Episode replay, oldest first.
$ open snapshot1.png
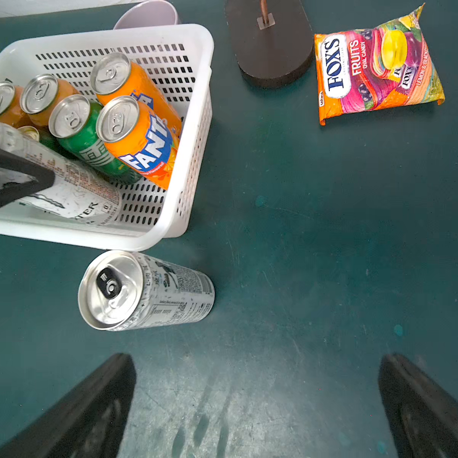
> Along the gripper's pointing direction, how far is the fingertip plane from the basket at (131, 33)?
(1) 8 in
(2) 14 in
(2) 14 in
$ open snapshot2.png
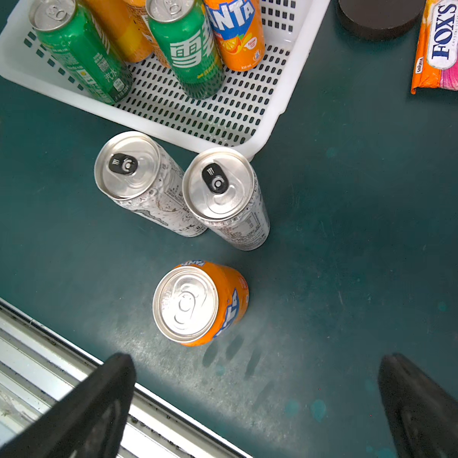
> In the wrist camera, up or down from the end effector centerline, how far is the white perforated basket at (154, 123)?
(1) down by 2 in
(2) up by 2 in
(2) up by 2 in
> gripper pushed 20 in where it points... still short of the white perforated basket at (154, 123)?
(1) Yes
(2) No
(2) No
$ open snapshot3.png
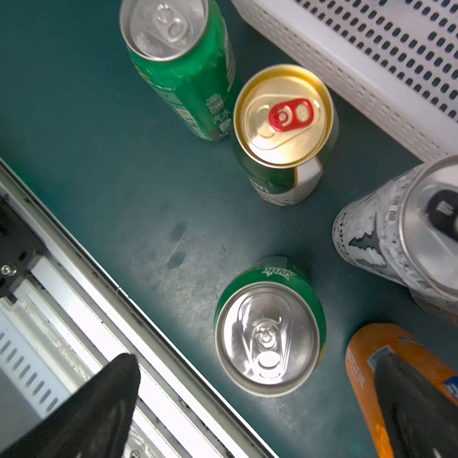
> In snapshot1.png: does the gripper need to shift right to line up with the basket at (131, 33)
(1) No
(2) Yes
(1) No
